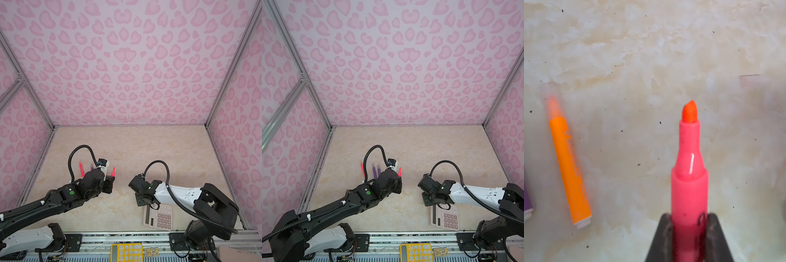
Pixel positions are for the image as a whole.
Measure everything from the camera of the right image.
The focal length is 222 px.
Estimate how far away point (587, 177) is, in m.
0.22
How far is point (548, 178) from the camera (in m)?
0.21
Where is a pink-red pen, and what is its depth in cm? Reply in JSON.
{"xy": [689, 177], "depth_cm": 8.1}
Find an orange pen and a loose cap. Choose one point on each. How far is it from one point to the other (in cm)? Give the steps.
Orange pen: at (569, 170), depth ≈ 20.3 cm
Loose cap: at (751, 80), depth ≈ 30.9 cm
Gap in the image plane ≈ 21.5 cm
Depth gap = 30.9 - 20.3 = 10.6 cm
Total distance = √(gap in the image plane² + depth gap²) = √(21.5² + 10.6²) = 24.0 cm
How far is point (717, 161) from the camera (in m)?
0.26
